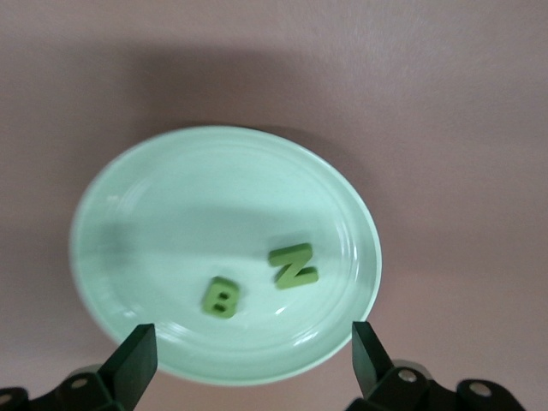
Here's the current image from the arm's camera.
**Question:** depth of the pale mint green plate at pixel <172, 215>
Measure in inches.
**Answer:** 8.7

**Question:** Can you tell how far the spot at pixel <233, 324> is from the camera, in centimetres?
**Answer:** 26.0

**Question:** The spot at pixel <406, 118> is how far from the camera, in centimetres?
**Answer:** 19.9

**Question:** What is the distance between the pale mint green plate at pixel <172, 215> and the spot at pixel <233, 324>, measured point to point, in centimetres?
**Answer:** 10.1

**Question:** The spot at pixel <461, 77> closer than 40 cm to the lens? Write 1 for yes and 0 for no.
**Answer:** 1

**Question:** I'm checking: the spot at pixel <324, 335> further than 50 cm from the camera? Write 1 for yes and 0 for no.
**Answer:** 0

